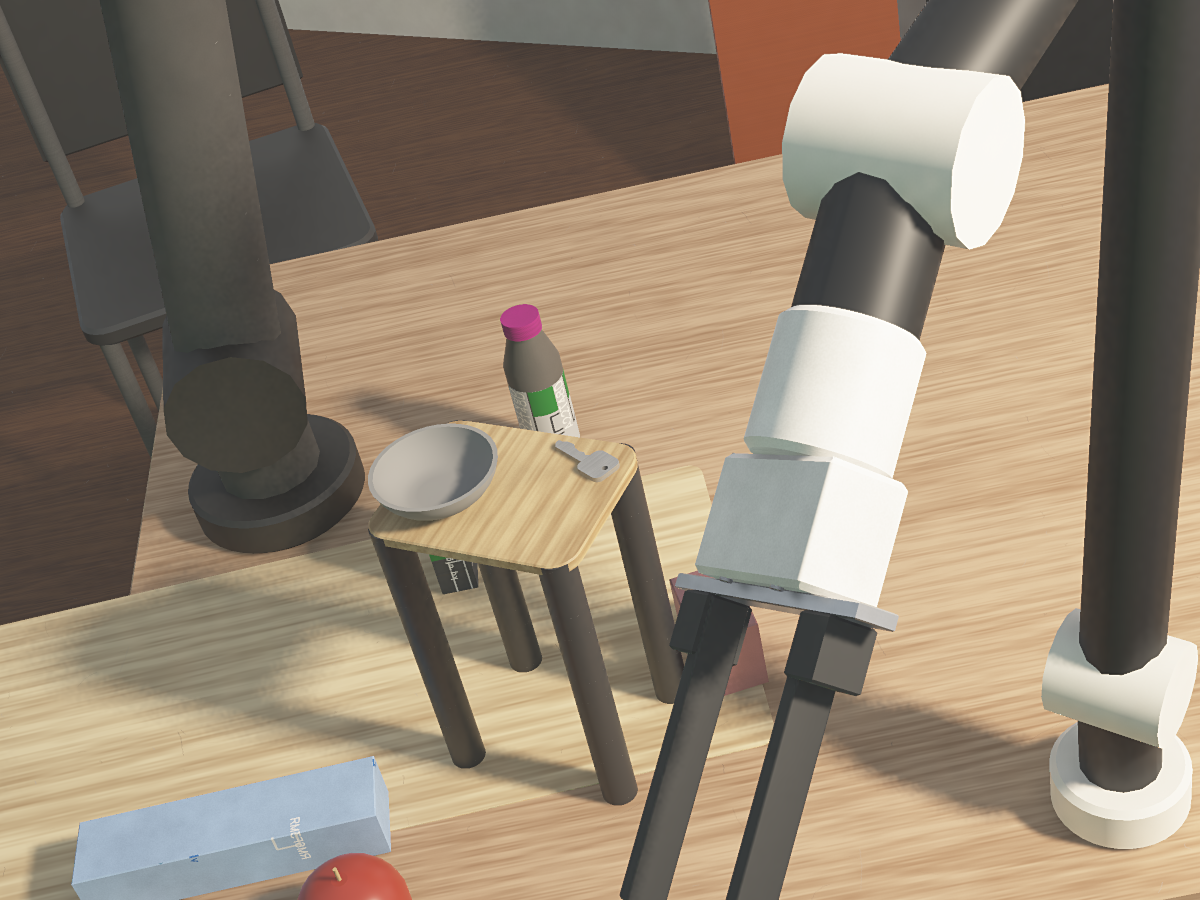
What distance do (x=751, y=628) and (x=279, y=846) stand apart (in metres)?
0.34

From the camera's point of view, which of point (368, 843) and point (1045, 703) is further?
point (368, 843)

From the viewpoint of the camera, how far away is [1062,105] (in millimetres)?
1701

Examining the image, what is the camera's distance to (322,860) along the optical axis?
1.15 meters

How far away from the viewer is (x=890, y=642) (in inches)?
47.86

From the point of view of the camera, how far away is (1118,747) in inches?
40.13

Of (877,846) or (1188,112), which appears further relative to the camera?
(877,846)

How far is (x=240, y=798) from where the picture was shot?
1164mm

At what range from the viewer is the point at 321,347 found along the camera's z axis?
1.62m

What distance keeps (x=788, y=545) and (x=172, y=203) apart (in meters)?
0.76

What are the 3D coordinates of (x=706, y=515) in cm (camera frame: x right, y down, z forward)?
(8.1, 5.0, 134.8)

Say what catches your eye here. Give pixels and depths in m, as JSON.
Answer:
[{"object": "box", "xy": [234, 835], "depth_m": 1.141}, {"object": "key", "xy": [591, 463], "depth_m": 1.076}]

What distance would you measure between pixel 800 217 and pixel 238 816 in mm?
784

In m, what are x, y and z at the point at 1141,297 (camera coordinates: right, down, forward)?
(0.262, -0.074, 0.860)

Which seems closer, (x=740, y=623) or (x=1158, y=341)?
(x=740, y=623)

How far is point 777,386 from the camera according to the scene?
0.63m

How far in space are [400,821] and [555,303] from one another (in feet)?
1.90

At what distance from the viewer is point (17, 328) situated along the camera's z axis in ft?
11.27
